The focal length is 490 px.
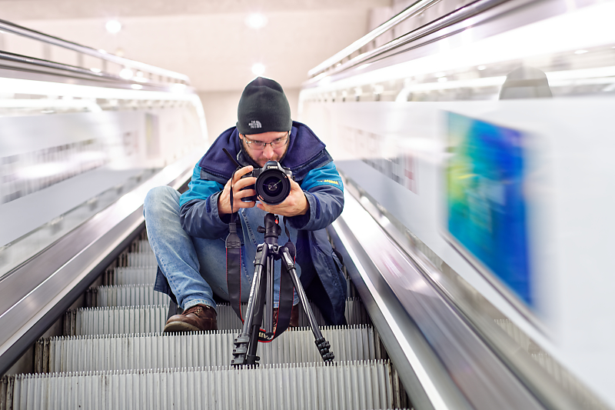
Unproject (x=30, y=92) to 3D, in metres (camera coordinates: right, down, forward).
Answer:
(-1.41, -0.57, 2.51)

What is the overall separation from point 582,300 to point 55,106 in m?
2.82

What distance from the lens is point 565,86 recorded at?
103 cm

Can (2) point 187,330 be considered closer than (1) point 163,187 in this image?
Yes

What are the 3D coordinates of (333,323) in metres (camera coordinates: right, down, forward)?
(0.12, 0.55, 2.30)

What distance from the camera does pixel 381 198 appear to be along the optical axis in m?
2.91

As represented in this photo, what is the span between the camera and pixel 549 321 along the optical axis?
109 cm

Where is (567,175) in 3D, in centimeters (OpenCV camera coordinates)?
(54, -6, 103)

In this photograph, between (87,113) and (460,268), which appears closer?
(460,268)

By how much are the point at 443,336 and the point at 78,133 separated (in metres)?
2.59

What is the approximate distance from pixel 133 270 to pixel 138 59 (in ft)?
40.3

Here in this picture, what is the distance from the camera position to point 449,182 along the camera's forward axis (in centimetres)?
173

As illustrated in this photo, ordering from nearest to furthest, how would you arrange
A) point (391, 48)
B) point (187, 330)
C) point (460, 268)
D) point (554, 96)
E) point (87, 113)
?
point (554, 96) < point (460, 268) < point (187, 330) < point (391, 48) < point (87, 113)

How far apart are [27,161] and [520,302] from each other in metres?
2.26

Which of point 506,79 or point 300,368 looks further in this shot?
point 300,368

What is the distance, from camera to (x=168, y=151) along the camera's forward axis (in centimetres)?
595

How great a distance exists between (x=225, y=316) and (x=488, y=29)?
1789mm

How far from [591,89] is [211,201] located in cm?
154

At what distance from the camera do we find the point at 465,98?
160 centimetres

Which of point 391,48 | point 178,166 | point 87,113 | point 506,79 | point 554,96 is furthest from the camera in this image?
point 178,166

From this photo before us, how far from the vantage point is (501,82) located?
52.7 inches

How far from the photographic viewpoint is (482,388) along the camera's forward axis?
1.23m

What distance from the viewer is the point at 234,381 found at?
5.55 feet
